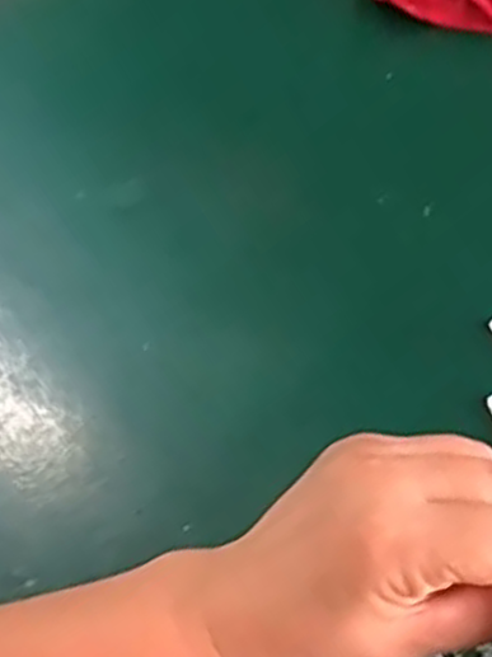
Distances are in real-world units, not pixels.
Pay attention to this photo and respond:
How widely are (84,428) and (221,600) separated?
6.12 inches

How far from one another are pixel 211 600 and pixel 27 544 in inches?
5.16

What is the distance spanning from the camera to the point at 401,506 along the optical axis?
279mm

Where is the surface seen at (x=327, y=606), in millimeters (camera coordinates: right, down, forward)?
(25, 86, 282)

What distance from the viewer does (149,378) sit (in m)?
0.452

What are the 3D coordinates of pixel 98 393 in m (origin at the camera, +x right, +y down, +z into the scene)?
(-0.067, 0.032, 0.451)

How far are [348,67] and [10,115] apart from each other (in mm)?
187

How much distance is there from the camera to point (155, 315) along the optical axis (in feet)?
1.546

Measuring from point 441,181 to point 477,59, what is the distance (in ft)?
0.317

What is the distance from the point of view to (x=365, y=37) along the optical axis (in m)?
0.580

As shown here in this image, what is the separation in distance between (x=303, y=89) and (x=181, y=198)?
0.347ft

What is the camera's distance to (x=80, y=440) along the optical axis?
17.16 inches

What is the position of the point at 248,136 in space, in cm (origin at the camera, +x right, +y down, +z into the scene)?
(0.4, -9.9, 53.1)

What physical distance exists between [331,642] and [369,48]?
392 mm

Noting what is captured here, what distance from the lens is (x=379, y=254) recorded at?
48.2 centimetres

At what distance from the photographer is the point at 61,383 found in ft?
1.494

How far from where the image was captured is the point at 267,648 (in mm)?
293

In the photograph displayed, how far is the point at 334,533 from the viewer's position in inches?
11.06
